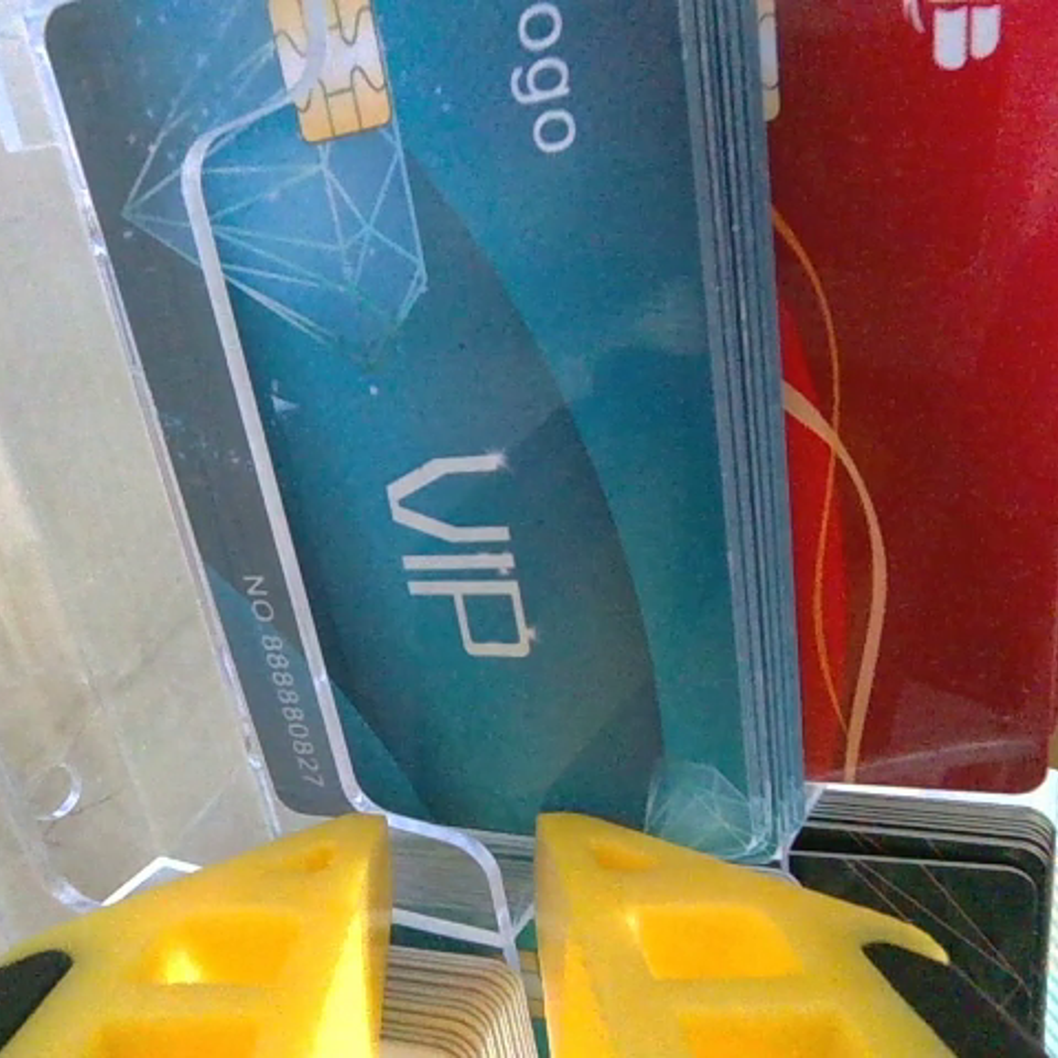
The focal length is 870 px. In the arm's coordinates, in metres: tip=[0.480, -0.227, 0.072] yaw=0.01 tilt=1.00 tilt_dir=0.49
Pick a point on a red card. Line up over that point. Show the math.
Red card: pixel (940, 131)
Where the gripper would land: (462, 859)
Offset right in the picture ≈ 0.010 m
Offset up in the picture ≈ 0.070 m
Picture right, in the arm's axes = (cos(yaw), sin(yaw)) = (cos(0.01), sin(0.01)) = (1.000, 0.010)
Picture up, in the arm's axes = (-sin(yaw), cos(yaw)) = (-0.010, 1.000)
Move = offset right × picture right + offset up × picture up = 0.010 × (1.000, 0.010) + 0.070 × (-0.010, 1.000) = (0.009, 0.070) m
Target = tip + move = (0.480, -0.227) + (0.009, 0.070) = (0.489, -0.157) m
Distance to move = √(0.009² + 0.070²) = 0.071 m
Already lined up (within 0.02 m)? 0.071 ≥ 0.02, so no
